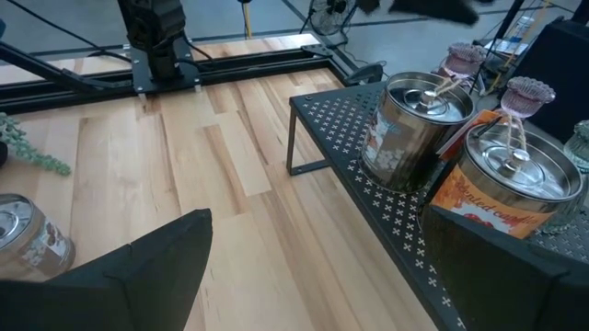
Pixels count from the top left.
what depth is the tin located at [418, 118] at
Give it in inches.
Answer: around 9.1 inches
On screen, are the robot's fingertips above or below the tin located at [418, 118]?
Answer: below
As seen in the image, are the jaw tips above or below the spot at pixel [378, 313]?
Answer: above
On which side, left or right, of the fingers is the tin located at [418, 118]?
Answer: right
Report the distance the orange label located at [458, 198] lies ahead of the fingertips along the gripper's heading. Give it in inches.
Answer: around 3.9 inches
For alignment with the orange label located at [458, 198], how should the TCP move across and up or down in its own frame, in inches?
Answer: right 4.4 inches, down 1.7 inches
